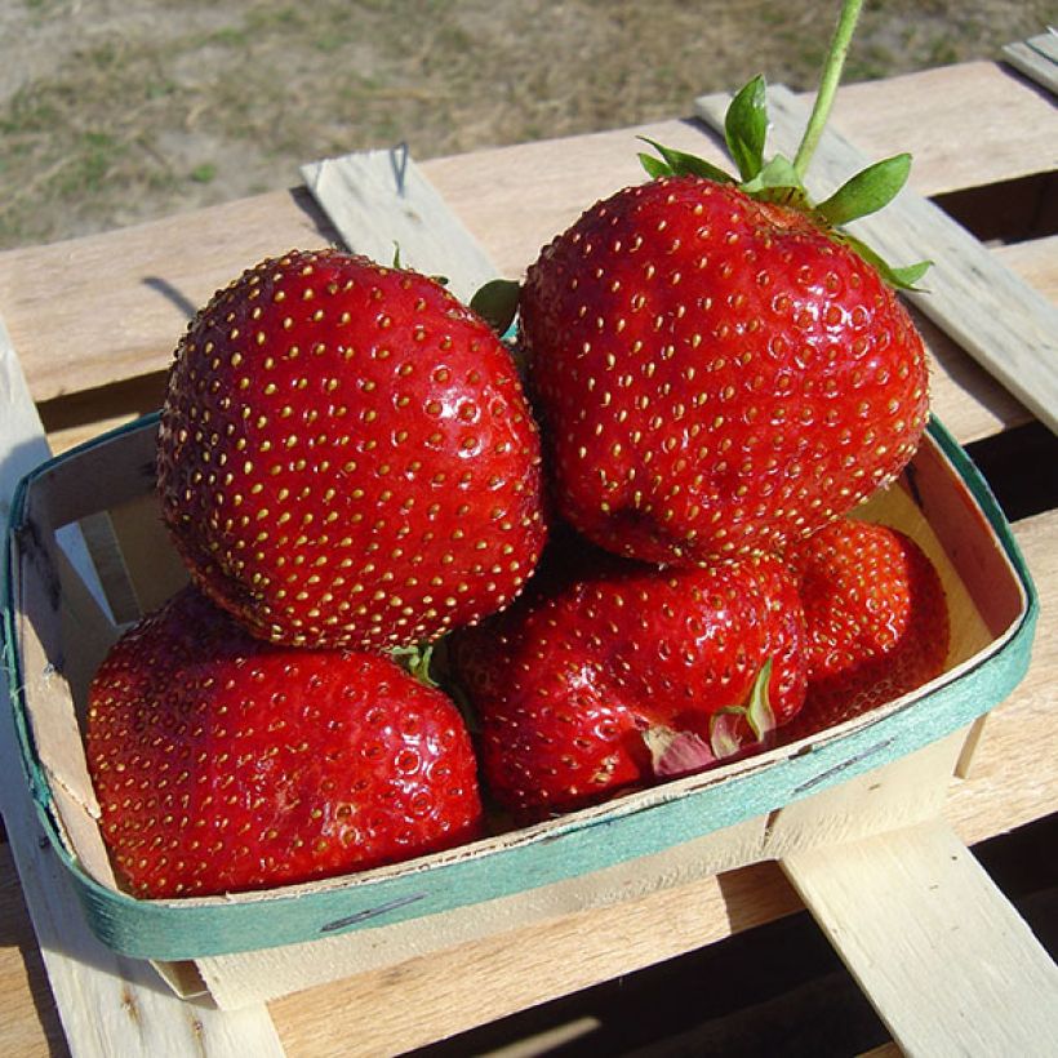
Operator: how about the ripe red strawberry at x=347, y=456, is it farther than 20 inches from the camera
Answer yes or no.
Robot: No.
Operator: Can you tell how far the green calyx at x=745, y=712 is from the camera? No need to be exact.
Robot: 12 inches.
Operator: Camera-to-green leaf on strawberry at x=747, y=128 range? No need to be exact.
Robot: 12 inches.
Operator: From this vantage point, how far off is the large strawberry at x=720, y=358? No need to be exact.
Robot: 11 inches.
Operator: Along the viewing direction, how far away is the strawberry cluster? No need to be exact.
Robot: 11 inches.
Operator: Find the depth of pixel x=418, y=330. No need to be exact.
Robot: 11 inches.
Operator: What's the distance to pixel x=838, y=315 from the camera position? No need to be exact.
Robot: 11 inches.
